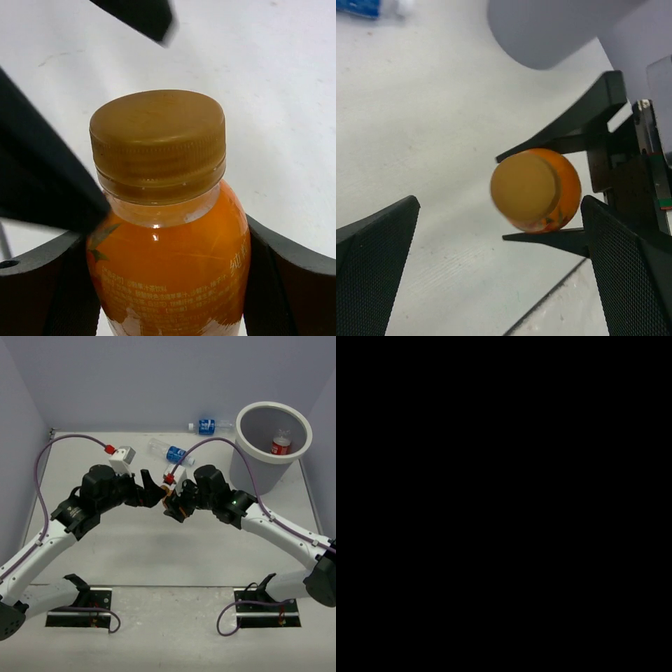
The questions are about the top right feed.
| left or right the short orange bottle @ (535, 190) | right |
